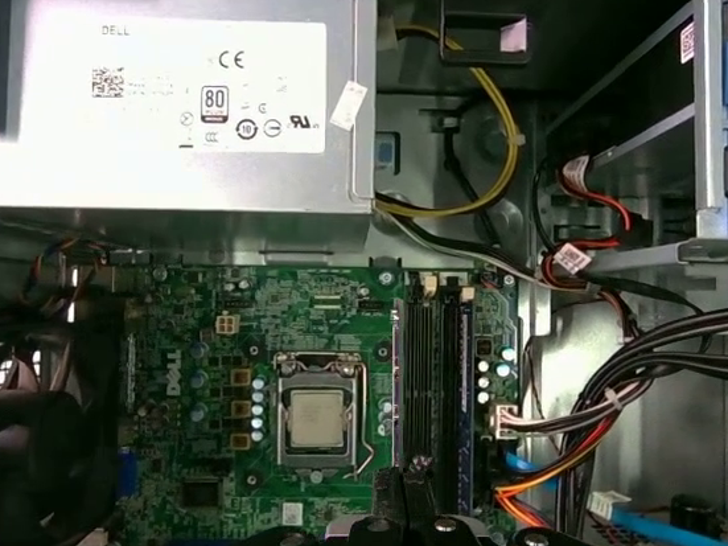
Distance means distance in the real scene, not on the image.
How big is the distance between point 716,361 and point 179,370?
27.4cm

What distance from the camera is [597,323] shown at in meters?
0.326

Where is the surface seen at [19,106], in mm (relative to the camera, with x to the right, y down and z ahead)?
(-110, -53, 167)

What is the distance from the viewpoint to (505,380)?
30.1 centimetres

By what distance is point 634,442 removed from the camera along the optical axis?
0.326 metres

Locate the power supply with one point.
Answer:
(160,93)

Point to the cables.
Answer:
(567,422)

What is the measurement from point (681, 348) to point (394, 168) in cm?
18.3

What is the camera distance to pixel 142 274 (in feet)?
1.006

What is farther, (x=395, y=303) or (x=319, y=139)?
(x=395, y=303)

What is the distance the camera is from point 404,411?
0.982ft

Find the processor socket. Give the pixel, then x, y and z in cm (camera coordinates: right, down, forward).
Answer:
[315, 417], at (-2.8, 8.2, 29.8)

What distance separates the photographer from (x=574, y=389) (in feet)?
1.063

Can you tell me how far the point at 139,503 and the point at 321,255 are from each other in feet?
0.584

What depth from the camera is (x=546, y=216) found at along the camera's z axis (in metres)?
0.320

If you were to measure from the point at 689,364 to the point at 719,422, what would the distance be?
13.6 centimetres

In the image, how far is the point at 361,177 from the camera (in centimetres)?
16.8

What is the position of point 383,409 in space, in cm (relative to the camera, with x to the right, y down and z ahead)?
(1.2, 7.9, 30.4)

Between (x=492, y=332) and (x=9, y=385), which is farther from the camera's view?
(x=492, y=332)

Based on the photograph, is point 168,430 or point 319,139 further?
point 168,430
